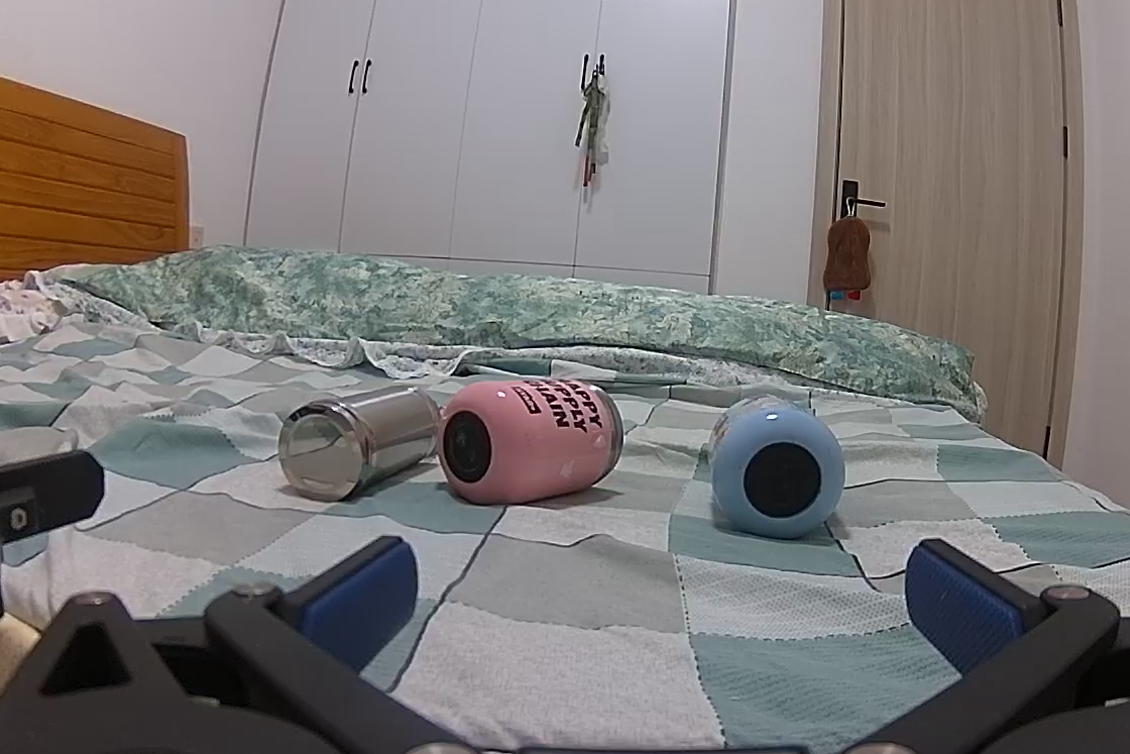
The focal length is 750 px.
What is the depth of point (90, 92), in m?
1.560
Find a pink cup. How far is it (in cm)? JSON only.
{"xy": [514, 441], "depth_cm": 45.1}
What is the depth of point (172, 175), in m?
1.929
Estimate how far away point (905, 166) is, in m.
2.266
